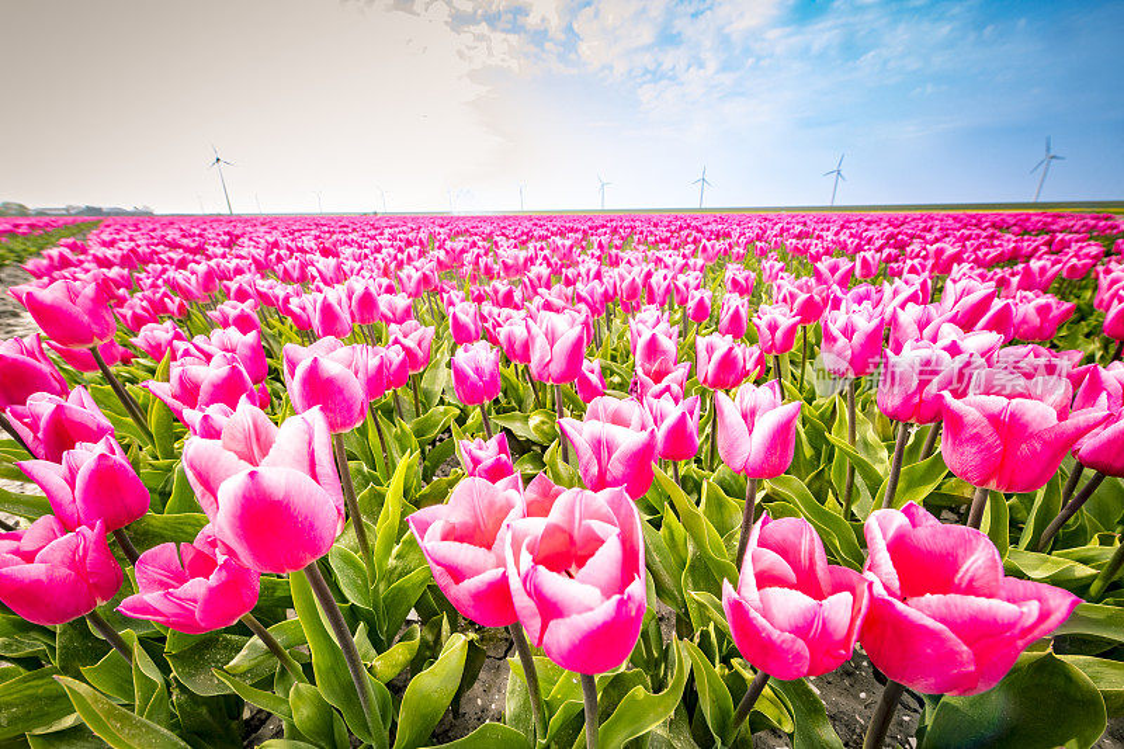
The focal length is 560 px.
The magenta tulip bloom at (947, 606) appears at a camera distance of 18 centimetres.
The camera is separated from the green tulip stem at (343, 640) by 27 centimetres.
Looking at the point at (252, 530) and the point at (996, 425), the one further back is the point at (996, 425).
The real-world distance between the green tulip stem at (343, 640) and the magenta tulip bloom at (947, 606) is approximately 25 centimetres.
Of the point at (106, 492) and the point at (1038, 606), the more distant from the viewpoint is the point at (106, 492).
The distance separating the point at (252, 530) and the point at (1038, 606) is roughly 27 centimetres.
